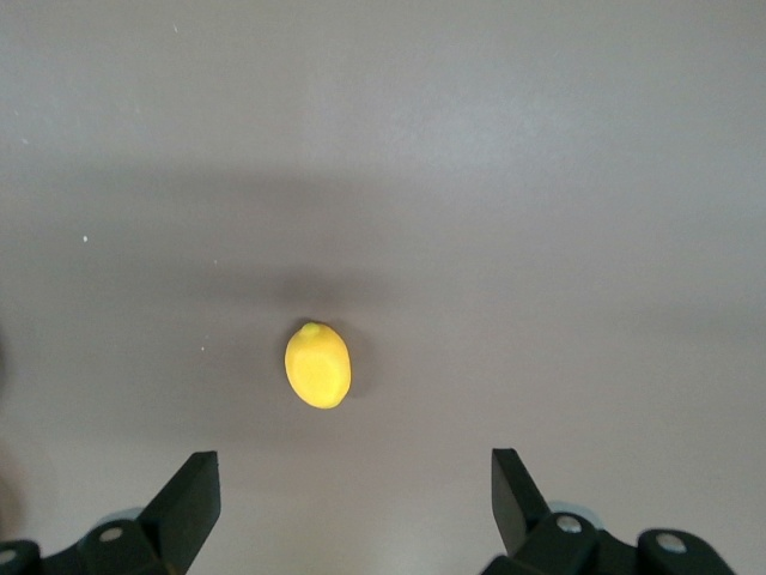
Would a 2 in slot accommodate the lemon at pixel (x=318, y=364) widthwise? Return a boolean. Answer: false
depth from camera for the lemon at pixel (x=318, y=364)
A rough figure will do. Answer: It's about 17 in away.
